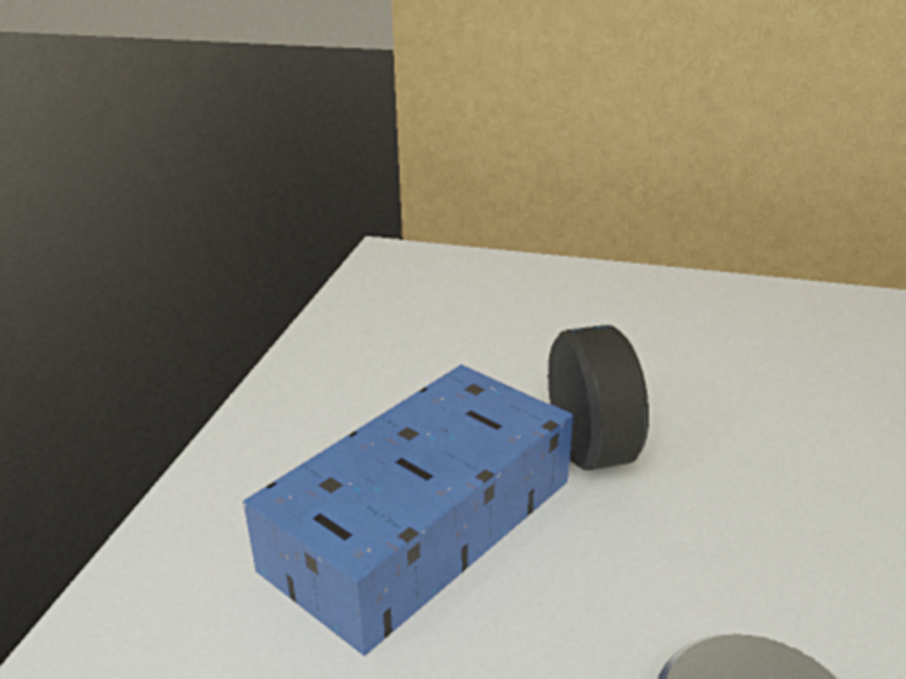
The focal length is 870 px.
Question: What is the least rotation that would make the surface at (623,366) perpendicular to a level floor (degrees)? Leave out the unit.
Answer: 56

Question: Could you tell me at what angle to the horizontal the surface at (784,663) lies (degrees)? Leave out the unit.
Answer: 0

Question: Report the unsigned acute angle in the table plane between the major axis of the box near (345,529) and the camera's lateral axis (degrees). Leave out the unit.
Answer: 48

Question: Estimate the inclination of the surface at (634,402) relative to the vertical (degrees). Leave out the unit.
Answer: 29

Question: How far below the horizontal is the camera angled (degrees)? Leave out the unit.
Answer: 31

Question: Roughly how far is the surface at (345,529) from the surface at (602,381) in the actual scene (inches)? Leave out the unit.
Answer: 6

